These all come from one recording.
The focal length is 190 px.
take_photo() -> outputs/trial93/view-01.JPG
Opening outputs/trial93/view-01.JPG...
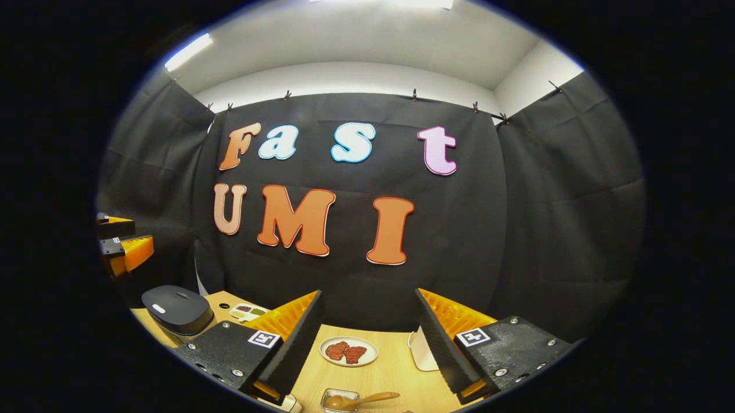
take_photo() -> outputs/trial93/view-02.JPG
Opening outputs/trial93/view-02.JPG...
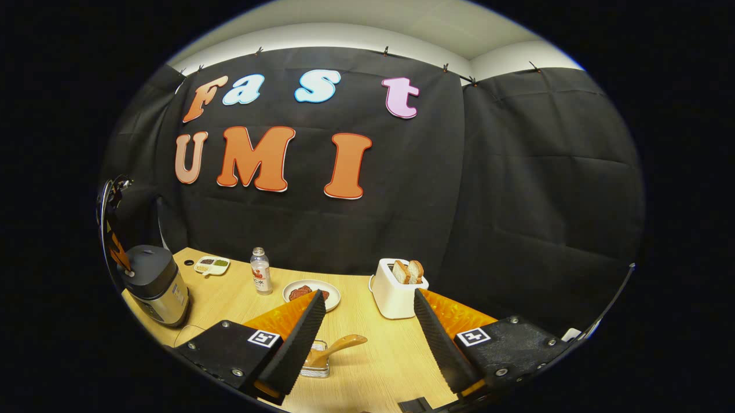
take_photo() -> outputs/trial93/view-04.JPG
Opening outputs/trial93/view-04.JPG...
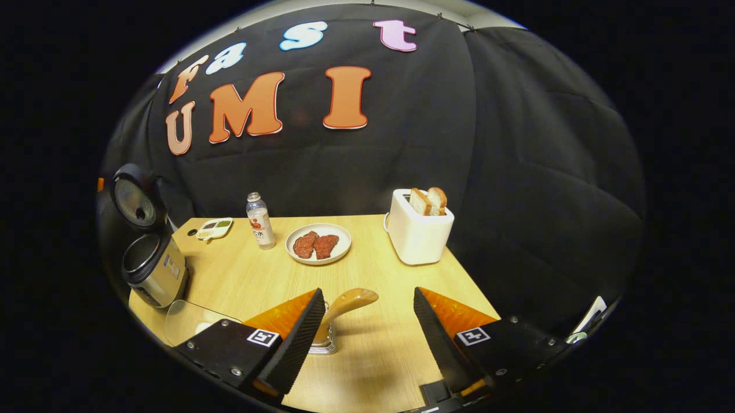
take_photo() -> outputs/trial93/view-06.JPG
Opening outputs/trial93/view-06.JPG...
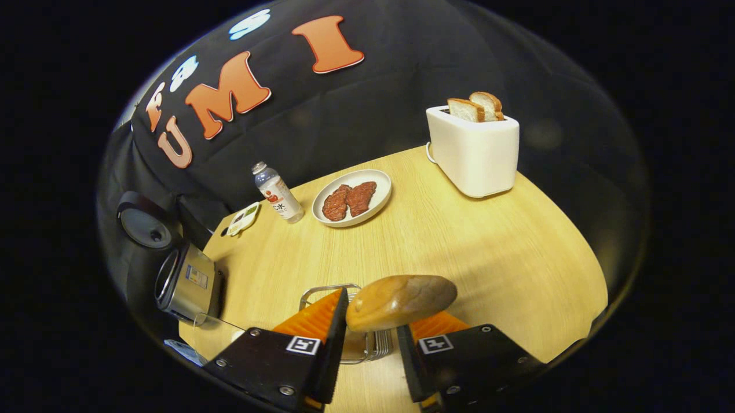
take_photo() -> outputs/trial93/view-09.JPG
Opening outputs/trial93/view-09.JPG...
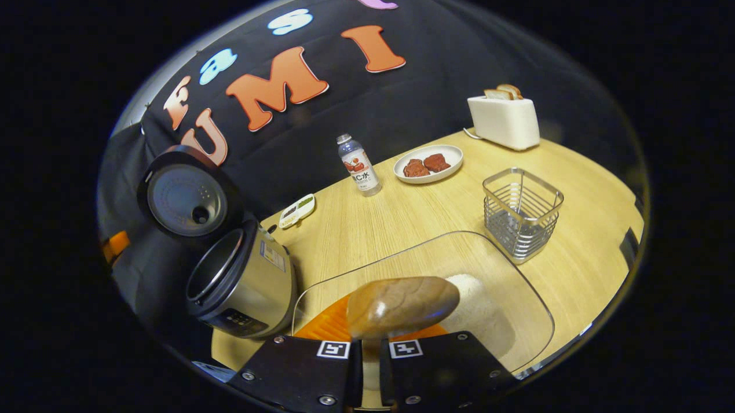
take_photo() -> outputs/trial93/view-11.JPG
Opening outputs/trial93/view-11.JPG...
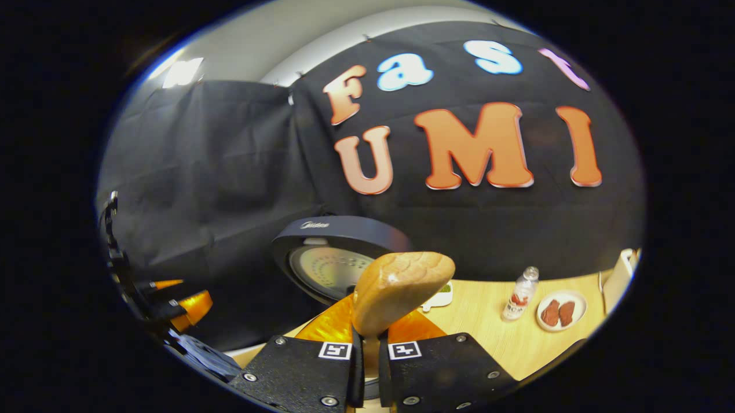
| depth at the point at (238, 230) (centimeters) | 83.5 |
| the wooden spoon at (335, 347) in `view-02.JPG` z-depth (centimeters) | 33.7 |
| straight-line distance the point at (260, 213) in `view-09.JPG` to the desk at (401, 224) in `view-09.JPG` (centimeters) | 73.9 |
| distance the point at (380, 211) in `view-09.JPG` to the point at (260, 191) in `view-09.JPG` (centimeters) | 60.0 |
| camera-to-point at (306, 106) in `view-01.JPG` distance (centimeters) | 85.2 |
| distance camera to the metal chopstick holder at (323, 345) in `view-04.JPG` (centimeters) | 18.5 |
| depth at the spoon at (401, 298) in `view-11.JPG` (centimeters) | 7.1 |
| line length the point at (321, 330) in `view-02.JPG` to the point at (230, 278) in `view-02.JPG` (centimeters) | 46.1 |
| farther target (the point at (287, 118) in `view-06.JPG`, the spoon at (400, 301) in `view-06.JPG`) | point at (287, 118) in `view-06.JPG` |
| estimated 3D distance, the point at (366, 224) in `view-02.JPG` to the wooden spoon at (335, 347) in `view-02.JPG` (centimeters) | 57.4 |
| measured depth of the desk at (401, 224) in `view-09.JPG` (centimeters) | 38.5 |
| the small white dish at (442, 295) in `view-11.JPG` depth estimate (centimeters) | 52.8 |
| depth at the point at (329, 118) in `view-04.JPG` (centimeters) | 60.7 |
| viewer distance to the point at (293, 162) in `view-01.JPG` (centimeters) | 80.7 |
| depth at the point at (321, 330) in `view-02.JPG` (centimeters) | 40.3 |
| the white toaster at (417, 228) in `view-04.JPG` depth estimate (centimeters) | 41.5 |
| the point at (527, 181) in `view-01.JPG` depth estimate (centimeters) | 62.8 |
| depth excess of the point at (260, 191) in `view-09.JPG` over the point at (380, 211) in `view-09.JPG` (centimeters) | 29.2 |
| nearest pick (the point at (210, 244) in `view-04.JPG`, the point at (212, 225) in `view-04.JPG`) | point at (210, 244) in `view-04.JPG` |
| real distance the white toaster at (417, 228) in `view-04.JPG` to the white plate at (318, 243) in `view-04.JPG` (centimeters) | 30.4 |
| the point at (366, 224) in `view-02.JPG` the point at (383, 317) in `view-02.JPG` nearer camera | point at (383, 317) in `view-02.JPG` |
